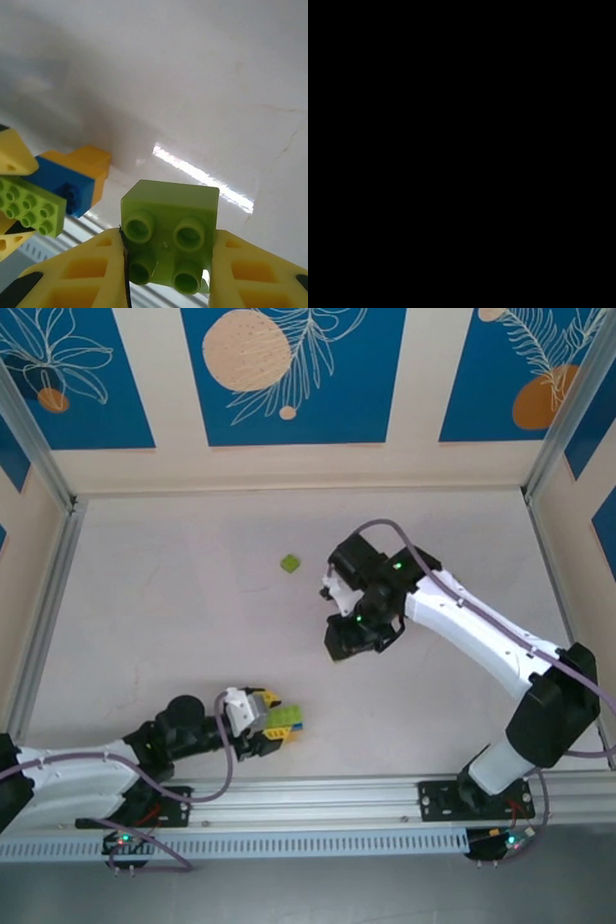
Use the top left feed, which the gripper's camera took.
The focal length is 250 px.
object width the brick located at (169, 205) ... 29 millimetres.
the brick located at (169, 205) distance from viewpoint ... 79 millimetres.
